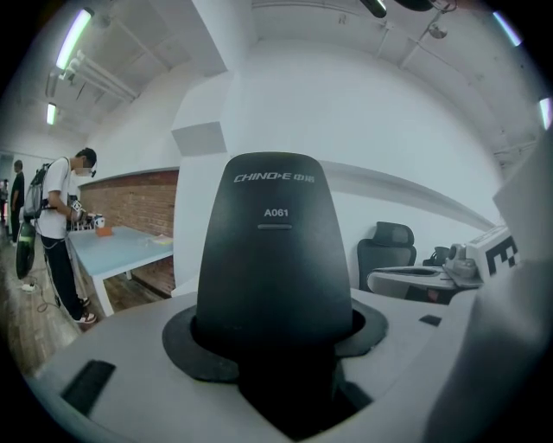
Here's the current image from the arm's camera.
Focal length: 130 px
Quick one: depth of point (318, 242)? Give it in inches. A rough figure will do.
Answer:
3
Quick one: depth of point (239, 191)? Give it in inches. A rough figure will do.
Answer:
3
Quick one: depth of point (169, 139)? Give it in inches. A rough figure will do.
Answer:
34
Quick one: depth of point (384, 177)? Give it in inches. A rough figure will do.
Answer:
30
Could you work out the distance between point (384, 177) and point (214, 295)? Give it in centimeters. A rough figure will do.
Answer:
113
